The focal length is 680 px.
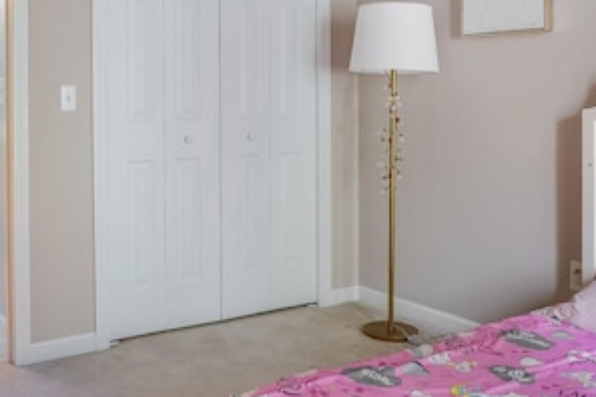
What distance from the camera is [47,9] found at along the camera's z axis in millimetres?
2805

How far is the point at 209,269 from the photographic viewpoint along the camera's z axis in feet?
11.6

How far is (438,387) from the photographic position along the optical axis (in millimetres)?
1825

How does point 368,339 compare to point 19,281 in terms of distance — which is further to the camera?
point 368,339

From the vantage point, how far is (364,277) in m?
4.02

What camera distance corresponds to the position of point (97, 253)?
3100 millimetres

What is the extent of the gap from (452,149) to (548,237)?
0.61m

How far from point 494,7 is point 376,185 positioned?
116 centimetres

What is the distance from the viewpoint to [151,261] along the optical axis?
332 cm

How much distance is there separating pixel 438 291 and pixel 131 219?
157cm

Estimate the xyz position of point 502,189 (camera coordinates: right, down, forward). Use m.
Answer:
(0.91, -0.05, 3.23)

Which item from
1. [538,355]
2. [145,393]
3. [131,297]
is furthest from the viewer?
[131,297]

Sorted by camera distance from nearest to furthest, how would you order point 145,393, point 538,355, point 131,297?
point 538,355, point 145,393, point 131,297

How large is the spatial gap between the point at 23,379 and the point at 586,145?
2443 mm

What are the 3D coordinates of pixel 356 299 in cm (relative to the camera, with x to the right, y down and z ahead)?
(31, 56, 406)

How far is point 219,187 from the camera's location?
11.5 ft

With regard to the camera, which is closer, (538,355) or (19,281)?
(538,355)

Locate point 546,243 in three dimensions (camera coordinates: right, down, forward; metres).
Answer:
(1.04, 0.18, 3.10)

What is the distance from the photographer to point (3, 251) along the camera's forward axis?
122 inches

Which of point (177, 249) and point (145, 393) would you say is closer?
point (145, 393)

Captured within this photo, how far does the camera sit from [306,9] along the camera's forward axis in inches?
145

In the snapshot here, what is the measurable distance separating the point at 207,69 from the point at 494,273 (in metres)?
1.66

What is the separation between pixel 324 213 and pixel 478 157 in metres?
0.95
